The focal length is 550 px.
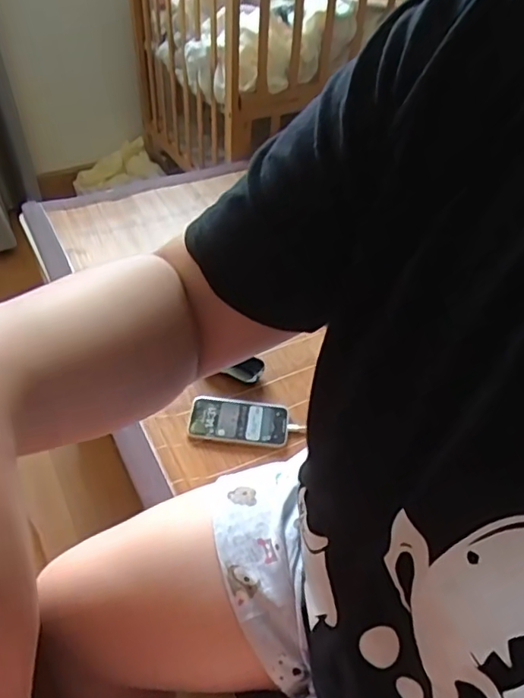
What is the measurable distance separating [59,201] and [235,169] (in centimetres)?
47.8

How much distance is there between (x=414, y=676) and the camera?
1.011 ft

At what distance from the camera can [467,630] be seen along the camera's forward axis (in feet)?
0.824

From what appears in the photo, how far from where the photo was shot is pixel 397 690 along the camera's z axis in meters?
0.329

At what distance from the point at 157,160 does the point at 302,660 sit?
6.747 ft

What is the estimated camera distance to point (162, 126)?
2060 mm

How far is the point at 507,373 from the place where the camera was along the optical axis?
0.233 metres

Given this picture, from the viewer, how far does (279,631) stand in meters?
0.507

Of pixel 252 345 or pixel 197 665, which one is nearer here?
pixel 252 345

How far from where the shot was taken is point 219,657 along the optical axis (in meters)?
0.530

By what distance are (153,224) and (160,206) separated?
3.34 inches

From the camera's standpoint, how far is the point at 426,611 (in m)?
0.271

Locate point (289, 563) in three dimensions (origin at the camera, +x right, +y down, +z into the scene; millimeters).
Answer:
(26, 200, 515)

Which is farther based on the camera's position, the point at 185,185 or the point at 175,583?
the point at 185,185

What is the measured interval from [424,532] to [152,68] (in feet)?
7.241

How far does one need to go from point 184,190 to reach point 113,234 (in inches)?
9.07

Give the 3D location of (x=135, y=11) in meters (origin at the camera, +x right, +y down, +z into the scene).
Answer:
(-0.485, -1.294, 2.115)

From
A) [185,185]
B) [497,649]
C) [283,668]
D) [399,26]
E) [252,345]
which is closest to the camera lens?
[497,649]

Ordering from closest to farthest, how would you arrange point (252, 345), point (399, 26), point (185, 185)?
point (399, 26)
point (252, 345)
point (185, 185)

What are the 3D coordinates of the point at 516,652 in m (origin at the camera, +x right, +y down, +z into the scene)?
(0.107, 0.127, 0.231)

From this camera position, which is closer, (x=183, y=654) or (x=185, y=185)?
(x=183, y=654)

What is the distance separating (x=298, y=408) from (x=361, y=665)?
531 millimetres

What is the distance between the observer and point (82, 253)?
111.0cm
